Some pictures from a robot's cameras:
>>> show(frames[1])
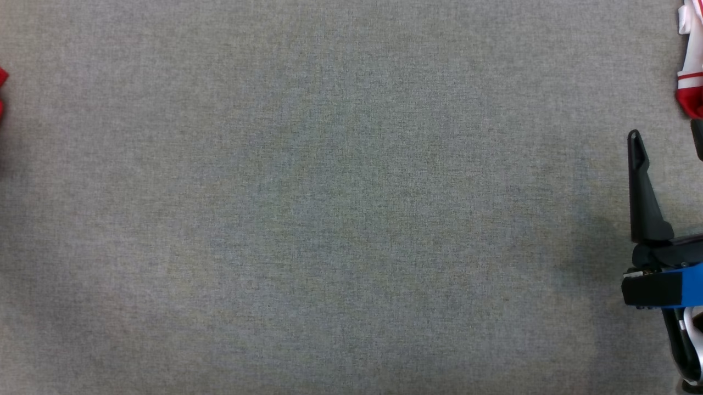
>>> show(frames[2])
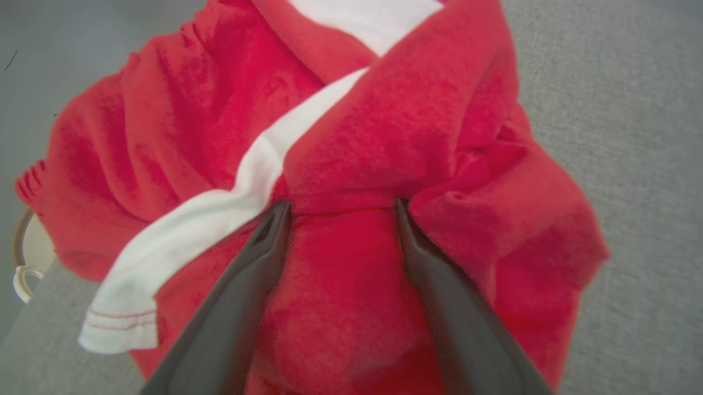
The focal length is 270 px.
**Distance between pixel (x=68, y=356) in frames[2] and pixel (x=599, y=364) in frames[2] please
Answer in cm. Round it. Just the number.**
19

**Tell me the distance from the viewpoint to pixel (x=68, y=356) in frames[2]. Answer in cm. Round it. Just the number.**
10

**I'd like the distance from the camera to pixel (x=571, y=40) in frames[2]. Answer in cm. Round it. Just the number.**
11

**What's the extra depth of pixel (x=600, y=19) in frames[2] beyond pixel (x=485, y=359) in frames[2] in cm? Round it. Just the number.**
6

